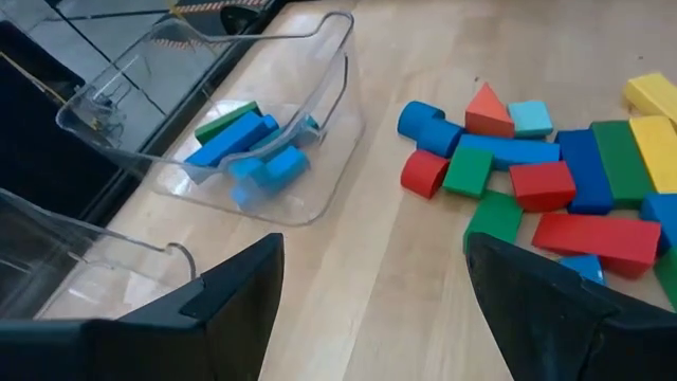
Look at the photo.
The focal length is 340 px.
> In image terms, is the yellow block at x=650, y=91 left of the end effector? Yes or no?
no
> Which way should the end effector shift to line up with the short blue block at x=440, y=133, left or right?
Right.
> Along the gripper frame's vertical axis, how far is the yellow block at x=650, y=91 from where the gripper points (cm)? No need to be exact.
It's 4 cm up in the gripper's frame.
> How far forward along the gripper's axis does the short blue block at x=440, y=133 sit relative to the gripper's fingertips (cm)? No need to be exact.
Around 19 cm to go.
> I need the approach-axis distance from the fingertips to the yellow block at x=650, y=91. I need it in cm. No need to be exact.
The yellow block at x=650, y=91: 18 cm.
